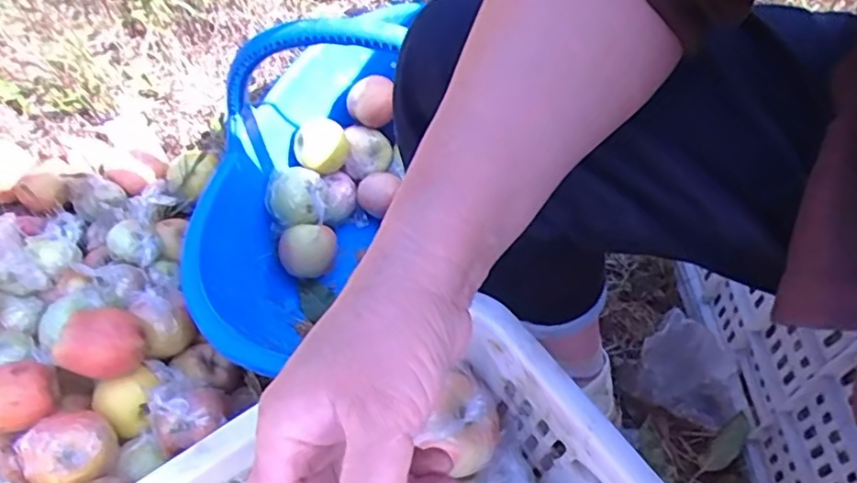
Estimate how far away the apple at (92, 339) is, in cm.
57.6
